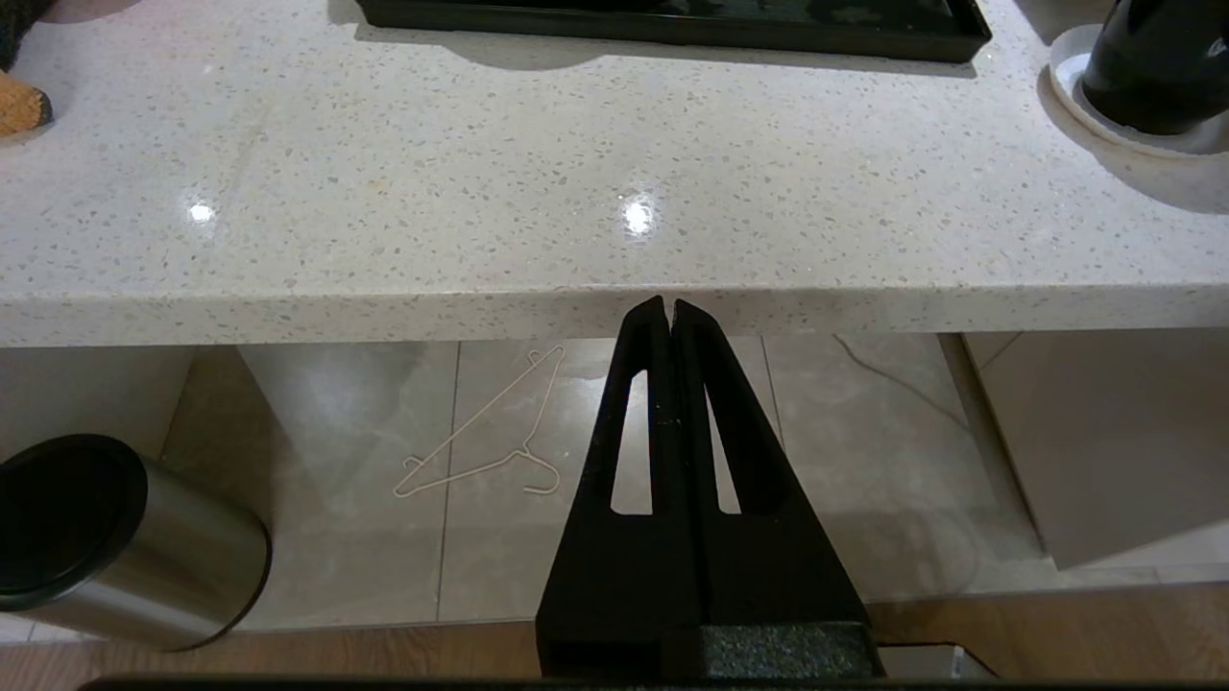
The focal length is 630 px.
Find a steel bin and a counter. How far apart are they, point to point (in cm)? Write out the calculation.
Steel bin: pixel (124, 543), depth ≈ 77.9 cm
Counter: pixel (577, 230), depth ≈ 29.7 cm
Offset in the image plane ≈ 67.1 cm
Depth offset = 77.9 − 29.7 = 48.2 cm
Straight-line distance = √(offset in the image plane² + depth offset²) = √(67.1² + 48.2²) = 82.6 cm
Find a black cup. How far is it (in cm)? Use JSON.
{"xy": [1157, 62], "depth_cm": 31.5}
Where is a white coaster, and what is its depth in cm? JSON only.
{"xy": [1074, 105], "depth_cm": 33.7}
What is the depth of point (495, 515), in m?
1.113
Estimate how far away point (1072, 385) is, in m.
0.980
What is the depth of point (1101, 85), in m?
0.339
